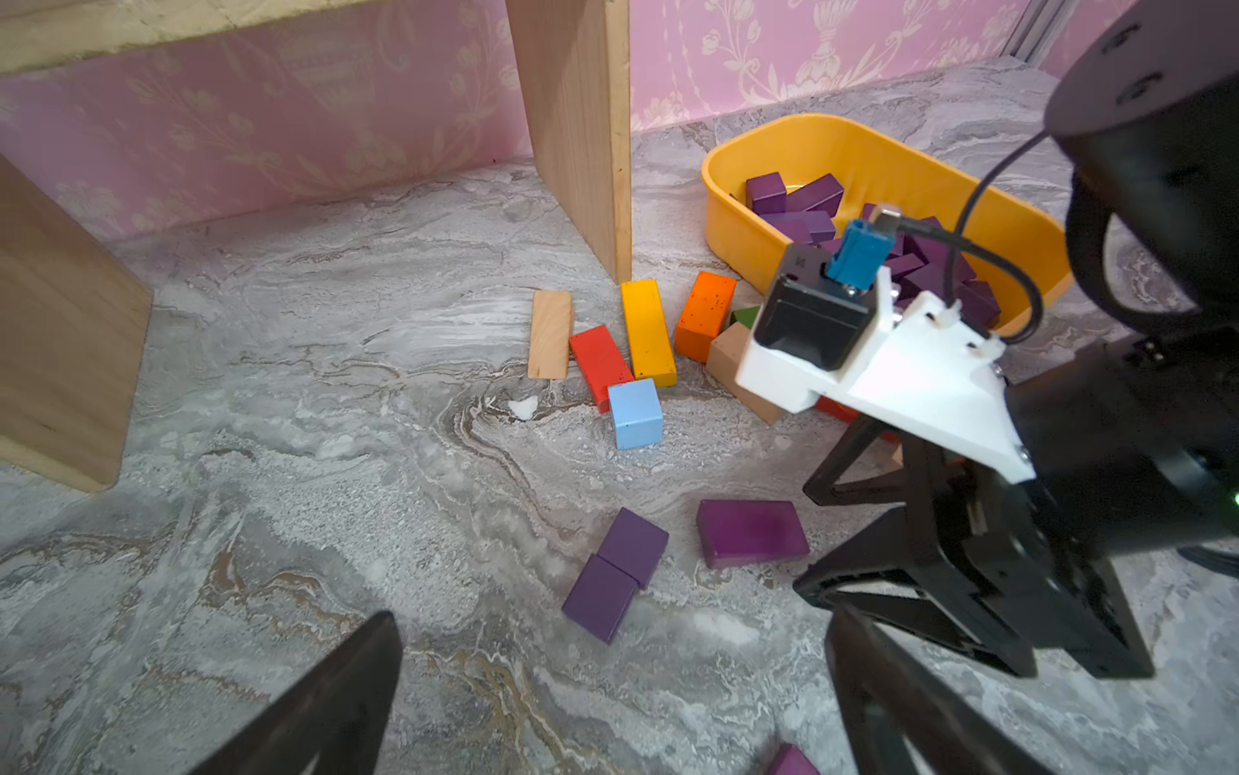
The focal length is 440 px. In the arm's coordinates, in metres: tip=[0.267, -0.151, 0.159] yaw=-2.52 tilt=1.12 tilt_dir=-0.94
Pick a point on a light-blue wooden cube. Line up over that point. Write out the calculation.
Light-blue wooden cube: at (634, 413)
Where the gripper would land: (619, 686)
Error right in the image: about 0.010 m
Error up in the image: about 0.129 m
Image right, in the arm's axes = (cos(yaw), sin(yaw)) = (cos(-2.52), sin(-2.52)) = (-0.813, -0.582)
Image up, in the arm's axes = (-sin(yaw), cos(yaw)) = (0.582, -0.813)
Move = error right * image right + error up * image up = 0.010 * (-0.813, -0.582) + 0.129 * (0.582, -0.813) = (0.067, -0.111) m
Target = tip + move = (0.267, -0.151) + (0.067, -0.111) = (0.334, -0.262) m
Distance to move = sqrt(0.067^2 + (-0.111)^2) = 0.130 m
Lined up before the move (within 0.02 m)? 0.130 >= 0.02, so no
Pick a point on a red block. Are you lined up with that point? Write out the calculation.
Red block: at (601, 365)
Where the gripper would land: (619, 686)
Error right in the image: about -0.011 m
Error up in the image: about 0.177 m
Image right, in the arm's axes = (cos(yaw), sin(yaw)) = (cos(-2.52), sin(-2.52)) = (-0.813, -0.582)
Image up, in the arm's axes = (-sin(yaw), cos(yaw)) = (0.582, -0.813)
Move = error right * image right + error up * image up = -0.011 * (-0.813, -0.582) + 0.177 * (0.582, -0.813) = (0.112, -0.137) m
Target = tip + move = (0.267, -0.151) + (0.112, -0.137) = (0.379, -0.288) m
Distance to move = sqrt(0.112^2 + (-0.137)^2) = 0.177 m
Lined up (within 0.02 m)? 0.177 >= 0.02, so no
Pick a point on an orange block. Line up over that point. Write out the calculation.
Orange block: at (703, 310)
Where the gripper would land: (619, 686)
Error right in the image: about 0.062 m
Error up in the image: about 0.208 m
Image right, in the arm's axes = (cos(yaw), sin(yaw)) = (cos(-2.52), sin(-2.52)) = (-0.813, -0.582)
Image up, in the arm's axes = (-sin(yaw), cos(yaw)) = (0.582, -0.813)
Move = error right * image right + error up * image up = 0.062 * (-0.813, -0.582) + 0.208 * (0.582, -0.813) = (0.071, -0.205) m
Target = tip + move = (0.267, -0.151) + (0.071, -0.205) = (0.338, -0.356) m
Distance to move = sqrt(0.071^2 + (-0.205)^2) = 0.217 m
Lined up before the move (within 0.02 m)? 0.217 >= 0.02, so no
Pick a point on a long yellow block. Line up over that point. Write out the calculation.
Long yellow block: at (646, 331)
Where the gripper would land: (619, 686)
Error right in the image: about 0.021 m
Error up in the image: about 0.205 m
Image right, in the arm's axes = (cos(yaw), sin(yaw)) = (cos(-2.52), sin(-2.52)) = (-0.813, -0.582)
Image up, in the arm's axes = (-sin(yaw), cos(yaw)) = (0.582, -0.813)
Move = error right * image right + error up * image up = 0.021 * (-0.813, -0.582) + 0.205 * (0.582, -0.813) = (0.102, -0.179) m
Target = tip + move = (0.267, -0.151) + (0.102, -0.179) = (0.369, -0.330) m
Distance to move = sqrt(0.102^2 + (-0.179)^2) = 0.206 m
Lined up before the move (within 0.02 m)? 0.206 >= 0.02, so no
